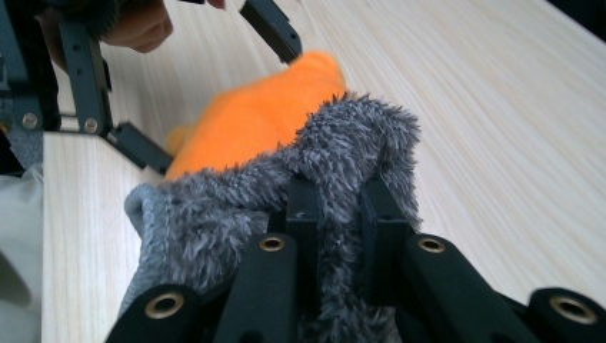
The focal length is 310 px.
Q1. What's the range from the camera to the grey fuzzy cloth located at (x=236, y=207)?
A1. The grey fuzzy cloth located at (x=236, y=207) sits about 9.6 centimetres away.

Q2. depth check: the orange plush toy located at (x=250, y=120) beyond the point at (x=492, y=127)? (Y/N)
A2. N

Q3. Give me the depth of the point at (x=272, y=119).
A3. Around 14.0 centimetres.

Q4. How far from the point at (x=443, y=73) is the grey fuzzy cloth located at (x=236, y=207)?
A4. I'd say 30.2 centimetres.

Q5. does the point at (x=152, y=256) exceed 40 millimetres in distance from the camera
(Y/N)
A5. Y

